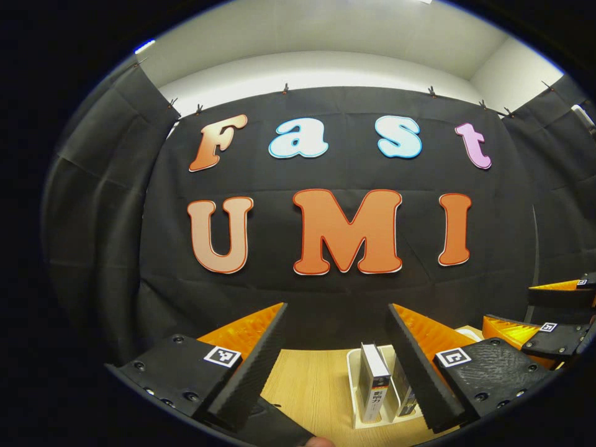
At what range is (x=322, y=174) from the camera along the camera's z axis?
0.50 meters

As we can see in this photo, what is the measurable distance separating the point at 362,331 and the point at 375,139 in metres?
0.62

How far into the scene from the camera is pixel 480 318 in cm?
39.7

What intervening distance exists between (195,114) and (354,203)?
0.75 metres

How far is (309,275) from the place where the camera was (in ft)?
1.62

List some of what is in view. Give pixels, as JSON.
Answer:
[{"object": "white bookshelf", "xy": [356, 397]}, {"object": "wooden counter", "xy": [311, 385]}]

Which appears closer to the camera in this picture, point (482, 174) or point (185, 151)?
point (482, 174)

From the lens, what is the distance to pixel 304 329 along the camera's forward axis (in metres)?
0.49

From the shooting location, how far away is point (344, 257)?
1.541 ft

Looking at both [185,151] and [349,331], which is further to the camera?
[185,151]

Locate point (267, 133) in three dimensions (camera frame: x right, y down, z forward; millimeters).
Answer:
(-104, -306, 544)

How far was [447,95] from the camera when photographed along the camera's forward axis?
1.466 ft

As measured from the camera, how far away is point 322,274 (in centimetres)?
48.4

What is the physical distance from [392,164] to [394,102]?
27.3 centimetres

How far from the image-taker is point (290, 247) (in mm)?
508

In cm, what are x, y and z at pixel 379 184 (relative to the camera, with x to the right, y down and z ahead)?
(20.8, -11.6, 47.3)

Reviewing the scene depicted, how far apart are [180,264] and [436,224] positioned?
80.3cm
